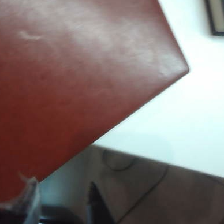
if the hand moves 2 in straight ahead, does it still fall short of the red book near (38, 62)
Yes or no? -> Yes.
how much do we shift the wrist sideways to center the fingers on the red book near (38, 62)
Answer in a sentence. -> The lateral shift required before the jaws line up with the red book near (38, 62) is 1.1 in left.
